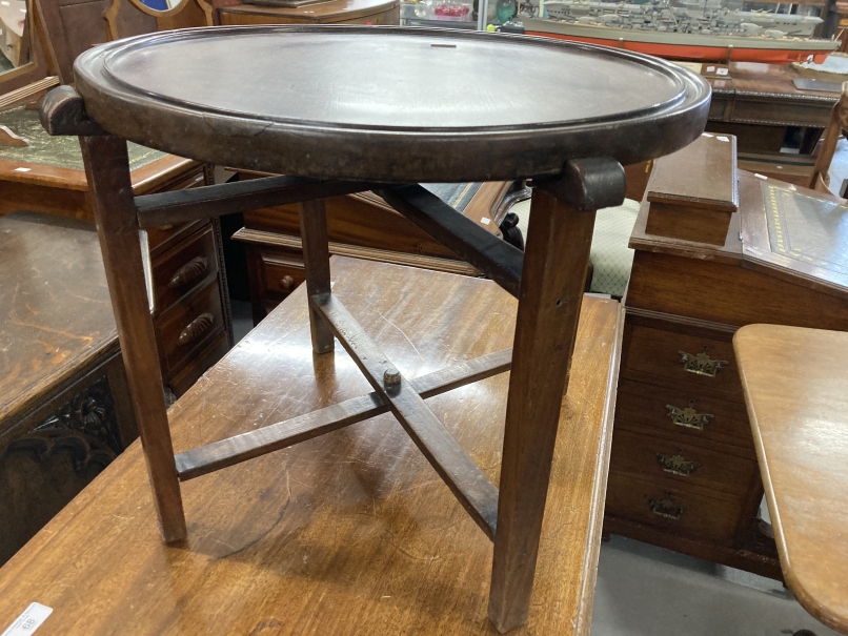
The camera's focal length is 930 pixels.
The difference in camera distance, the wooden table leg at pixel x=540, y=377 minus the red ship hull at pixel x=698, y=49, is -6.7 ft.
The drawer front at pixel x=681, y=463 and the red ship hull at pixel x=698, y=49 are 5.6 ft apart.
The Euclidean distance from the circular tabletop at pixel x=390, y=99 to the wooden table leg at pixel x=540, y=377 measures 1.0 ft.
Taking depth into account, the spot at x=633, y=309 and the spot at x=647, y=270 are 0.2 ft apart.
